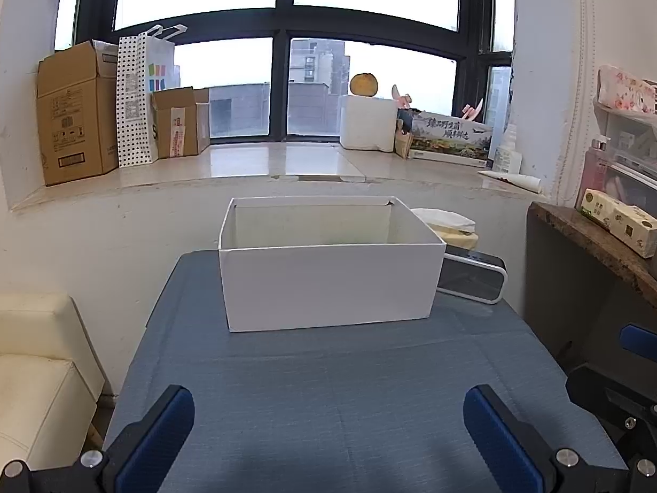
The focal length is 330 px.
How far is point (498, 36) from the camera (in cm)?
83.5
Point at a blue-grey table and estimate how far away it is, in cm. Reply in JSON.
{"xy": [337, 403], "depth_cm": 33.4}
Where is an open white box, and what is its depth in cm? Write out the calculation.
Location: (329, 275)
Edges: (219, 265), (444, 255)
Size in pixels = sqrt((444 - 219)**2 + (265 - 255)**2) = 225 px
Physical size ~ 28.1 cm
Depth = focal length * physical size / size in pixels = 330 * 28.1 / 225 = 41.2 cm
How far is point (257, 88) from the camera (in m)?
0.987
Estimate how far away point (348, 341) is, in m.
0.419
